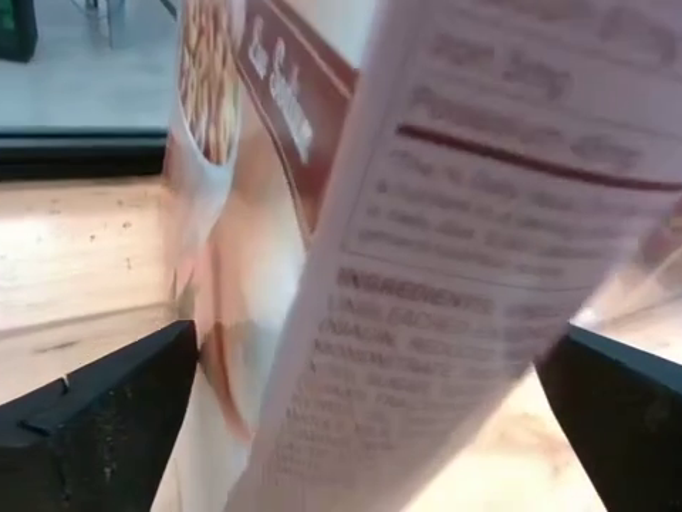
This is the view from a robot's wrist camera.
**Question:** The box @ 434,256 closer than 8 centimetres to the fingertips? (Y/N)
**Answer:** Y

